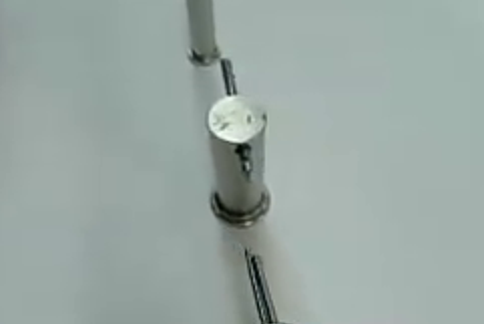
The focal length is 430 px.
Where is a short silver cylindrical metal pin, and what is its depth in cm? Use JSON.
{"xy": [235, 121], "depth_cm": 13.7}
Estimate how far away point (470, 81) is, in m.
0.240
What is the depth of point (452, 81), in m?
0.239
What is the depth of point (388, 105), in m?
0.227
